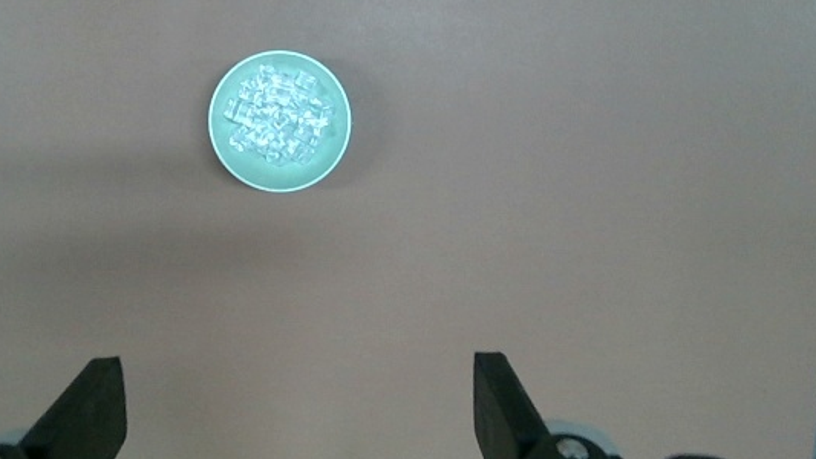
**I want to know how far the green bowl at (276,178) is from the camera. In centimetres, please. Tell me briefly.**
It's about 58.7 cm away.

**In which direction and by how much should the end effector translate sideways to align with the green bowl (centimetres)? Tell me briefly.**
From here, 4.7 cm to the left.

